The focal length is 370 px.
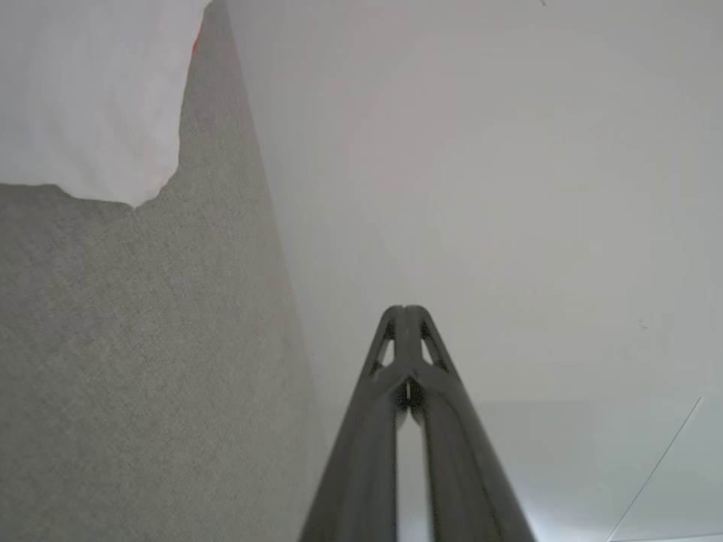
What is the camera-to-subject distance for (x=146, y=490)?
0.21 meters

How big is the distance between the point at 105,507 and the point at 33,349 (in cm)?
8.8

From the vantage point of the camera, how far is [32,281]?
0.15m

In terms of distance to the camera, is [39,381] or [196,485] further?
[196,485]

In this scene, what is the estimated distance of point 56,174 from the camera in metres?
0.16

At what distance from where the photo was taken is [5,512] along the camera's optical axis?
0.480 feet

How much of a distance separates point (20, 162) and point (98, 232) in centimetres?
4.2

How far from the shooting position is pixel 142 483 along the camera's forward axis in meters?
0.21

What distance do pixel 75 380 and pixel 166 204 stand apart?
103mm

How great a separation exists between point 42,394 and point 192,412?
100 mm

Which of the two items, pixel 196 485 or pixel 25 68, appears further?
pixel 196 485

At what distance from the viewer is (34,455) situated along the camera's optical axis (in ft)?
0.51

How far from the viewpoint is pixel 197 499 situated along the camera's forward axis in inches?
10.03

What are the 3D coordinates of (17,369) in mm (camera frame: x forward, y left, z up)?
(150, 128, -37)

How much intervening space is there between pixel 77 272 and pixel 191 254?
80 mm

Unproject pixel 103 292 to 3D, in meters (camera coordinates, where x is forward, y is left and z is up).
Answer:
(0.186, 0.120, -0.010)

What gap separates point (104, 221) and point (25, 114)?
5.2 centimetres

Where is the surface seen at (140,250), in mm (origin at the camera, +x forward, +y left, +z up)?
(208, 116, 11)

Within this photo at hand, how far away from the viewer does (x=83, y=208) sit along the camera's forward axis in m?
0.18

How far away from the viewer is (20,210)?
0.15 metres
